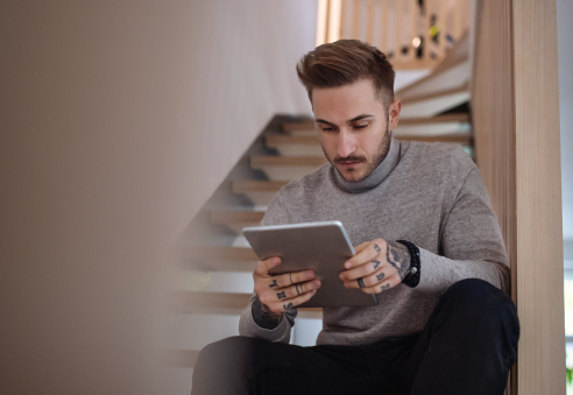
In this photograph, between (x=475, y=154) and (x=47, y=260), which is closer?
(x=47, y=260)

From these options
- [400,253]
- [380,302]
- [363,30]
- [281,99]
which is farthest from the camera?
[363,30]

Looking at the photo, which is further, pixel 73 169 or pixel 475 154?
pixel 475 154

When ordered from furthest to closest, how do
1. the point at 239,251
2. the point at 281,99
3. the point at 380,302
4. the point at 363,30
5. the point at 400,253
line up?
the point at 363,30 > the point at 281,99 > the point at 239,251 > the point at 380,302 > the point at 400,253

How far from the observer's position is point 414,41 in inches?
191

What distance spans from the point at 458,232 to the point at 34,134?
1.01 metres

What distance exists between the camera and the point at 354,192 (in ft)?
4.08

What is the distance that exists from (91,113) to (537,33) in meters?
1.08

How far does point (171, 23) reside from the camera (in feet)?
6.14

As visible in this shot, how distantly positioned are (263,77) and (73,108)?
184 centimetres

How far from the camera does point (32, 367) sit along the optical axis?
1.26 m

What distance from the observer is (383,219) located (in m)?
1.18

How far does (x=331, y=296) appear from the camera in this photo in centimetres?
99

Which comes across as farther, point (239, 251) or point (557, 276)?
point (239, 251)

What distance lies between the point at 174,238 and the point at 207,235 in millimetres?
355

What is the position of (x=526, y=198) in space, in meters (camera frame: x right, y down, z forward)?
(0.46, 0.00, 0.99)

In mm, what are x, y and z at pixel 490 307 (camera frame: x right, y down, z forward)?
(329, 176, 837)

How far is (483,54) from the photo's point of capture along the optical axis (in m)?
2.04

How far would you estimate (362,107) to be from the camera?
3.87 ft

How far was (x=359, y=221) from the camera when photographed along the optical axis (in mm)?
1207

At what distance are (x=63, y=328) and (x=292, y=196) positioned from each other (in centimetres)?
65

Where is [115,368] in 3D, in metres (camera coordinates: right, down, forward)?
(-0.47, 0.47, 1.46)

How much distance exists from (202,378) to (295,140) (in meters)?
2.20
